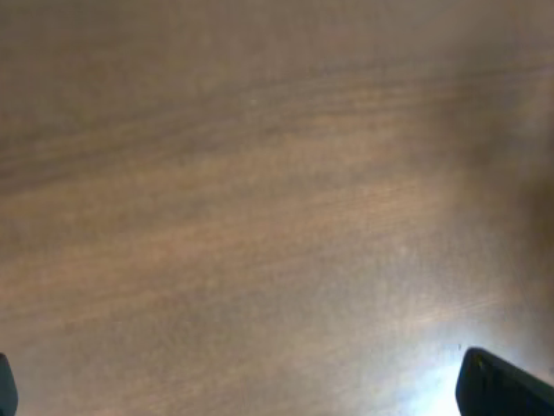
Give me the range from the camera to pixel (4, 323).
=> approx. 29 cm
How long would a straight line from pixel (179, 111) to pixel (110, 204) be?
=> approx. 9 cm
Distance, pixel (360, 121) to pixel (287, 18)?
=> approx. 11 cm
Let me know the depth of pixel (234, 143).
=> approx. 35 cm
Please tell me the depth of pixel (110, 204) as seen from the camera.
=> approx. 32 cm
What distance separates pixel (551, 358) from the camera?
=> approx. 37 cm
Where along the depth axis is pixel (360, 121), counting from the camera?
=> approx. 38 cm
